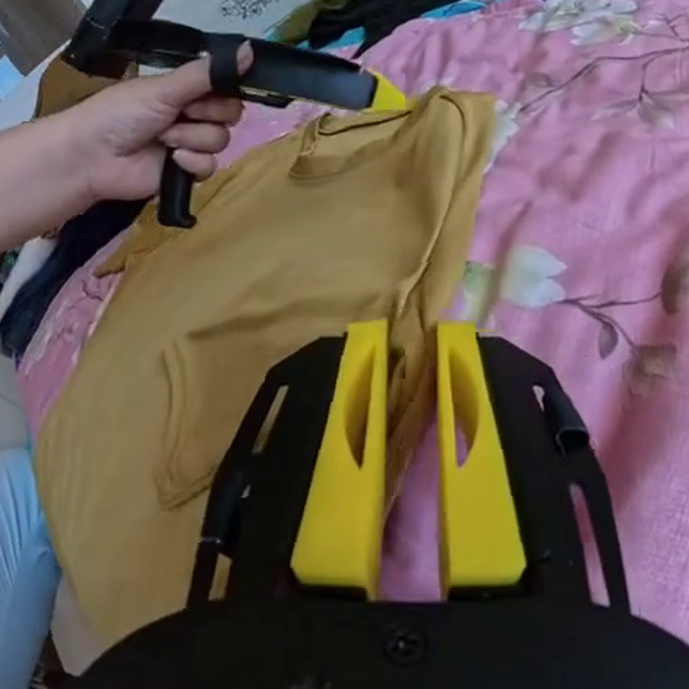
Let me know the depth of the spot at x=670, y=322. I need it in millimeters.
Approx. 127 mm
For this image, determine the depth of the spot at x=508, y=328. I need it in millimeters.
Approx. 170 mm
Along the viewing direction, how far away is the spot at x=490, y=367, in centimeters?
Approx. 9.4 cm
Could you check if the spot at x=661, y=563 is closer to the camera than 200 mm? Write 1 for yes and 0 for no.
1
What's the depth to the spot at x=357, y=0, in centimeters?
Approx. 82.6 cm
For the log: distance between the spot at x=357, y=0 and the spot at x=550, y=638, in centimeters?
Approx. 120.1 cm
